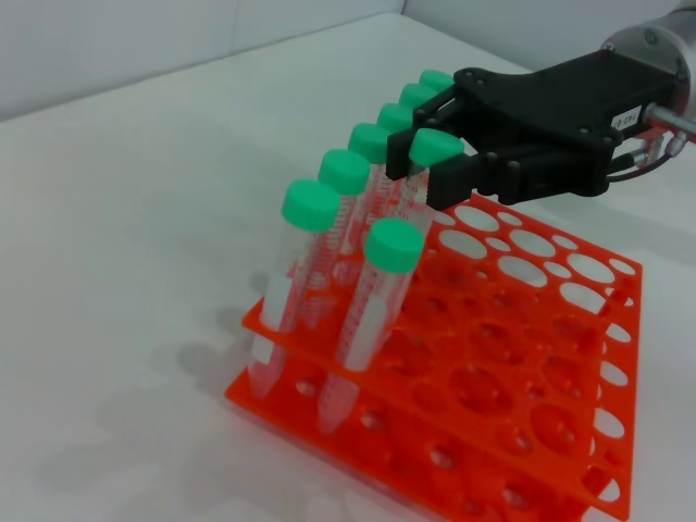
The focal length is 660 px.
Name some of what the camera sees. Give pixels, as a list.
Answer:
- slim clear test tube (419, 181)

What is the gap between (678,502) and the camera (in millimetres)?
340

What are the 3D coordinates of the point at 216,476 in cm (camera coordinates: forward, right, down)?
(28.1, -5.2, 9.0)

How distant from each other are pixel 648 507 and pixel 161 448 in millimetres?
238

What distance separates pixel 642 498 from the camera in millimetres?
336

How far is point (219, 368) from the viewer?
0.328 meters

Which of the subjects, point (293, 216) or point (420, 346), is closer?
point (293, 216)

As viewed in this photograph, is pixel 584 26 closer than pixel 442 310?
No

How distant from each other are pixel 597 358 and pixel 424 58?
0.547m

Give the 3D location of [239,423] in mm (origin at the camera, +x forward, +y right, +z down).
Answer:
(306, -46, 73)

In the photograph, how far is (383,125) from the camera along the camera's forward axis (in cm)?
33.3

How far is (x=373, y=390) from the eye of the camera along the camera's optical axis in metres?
0.276

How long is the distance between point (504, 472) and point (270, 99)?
394 mm

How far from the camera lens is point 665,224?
603 mm

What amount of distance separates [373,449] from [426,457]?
0.082 ft

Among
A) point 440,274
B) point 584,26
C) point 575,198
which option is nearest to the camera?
point 440,274

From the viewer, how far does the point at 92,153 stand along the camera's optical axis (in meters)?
0.444

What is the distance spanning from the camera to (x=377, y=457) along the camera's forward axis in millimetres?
302
